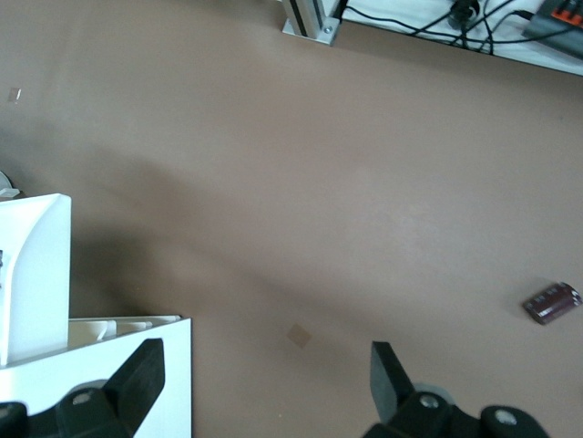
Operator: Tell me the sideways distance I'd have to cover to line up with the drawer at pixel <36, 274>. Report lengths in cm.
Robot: left by 22.5
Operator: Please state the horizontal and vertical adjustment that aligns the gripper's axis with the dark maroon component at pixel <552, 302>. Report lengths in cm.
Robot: right by 31.7; down by 6.5
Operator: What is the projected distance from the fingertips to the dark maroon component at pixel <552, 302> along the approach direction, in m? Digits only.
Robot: 0.237
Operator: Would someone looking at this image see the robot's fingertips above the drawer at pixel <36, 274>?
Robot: no
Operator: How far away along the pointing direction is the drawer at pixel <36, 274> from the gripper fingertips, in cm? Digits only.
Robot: 16.1
